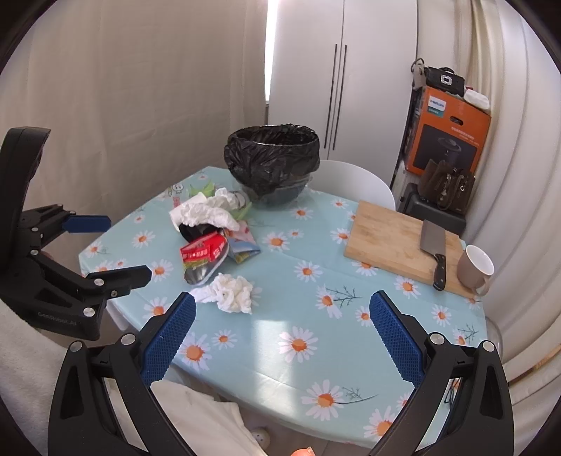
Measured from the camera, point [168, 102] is 71.0 cm away.
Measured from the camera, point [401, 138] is 118.3 cm away.
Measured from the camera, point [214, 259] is 37.9 cm away.
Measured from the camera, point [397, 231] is 50.9 cm away.
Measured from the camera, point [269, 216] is 55.4 cm away.
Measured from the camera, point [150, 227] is 49.7 cm away.
